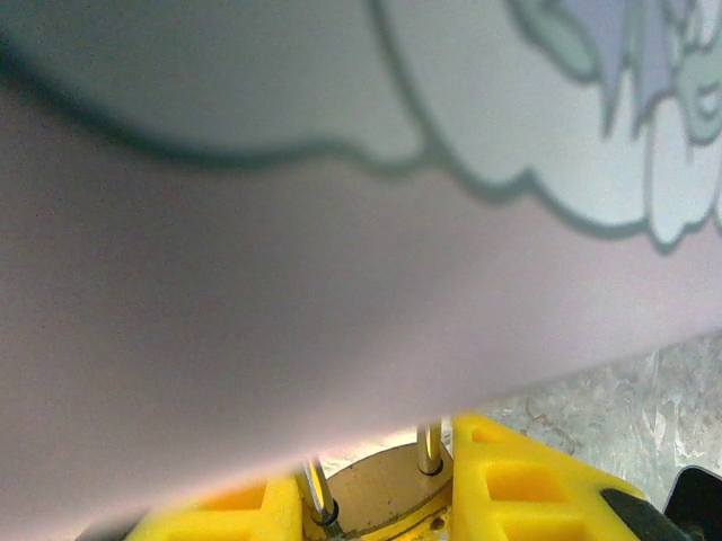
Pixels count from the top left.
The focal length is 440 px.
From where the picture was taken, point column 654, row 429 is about 296 millimeters away.
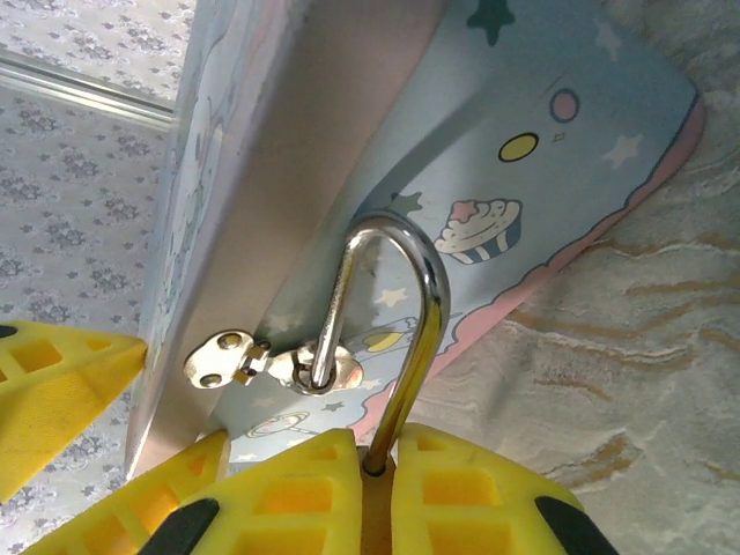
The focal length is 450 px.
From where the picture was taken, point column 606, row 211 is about 87 millimeters away.
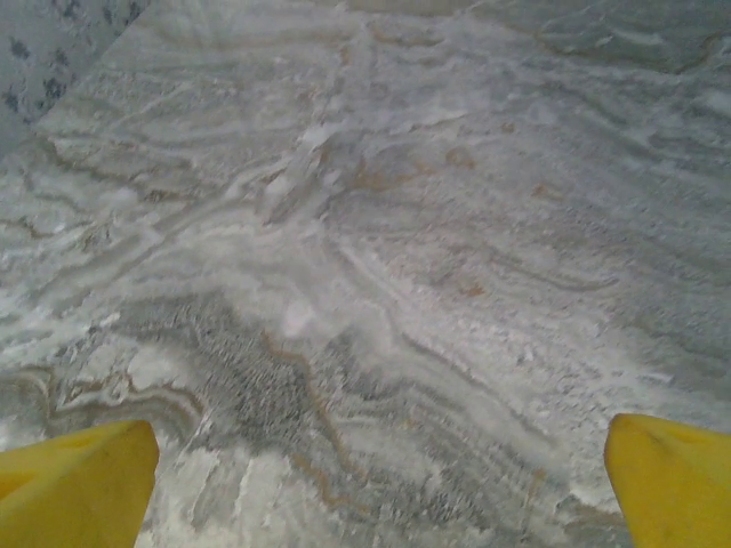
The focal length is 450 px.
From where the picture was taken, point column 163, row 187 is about 209 millimeters away.
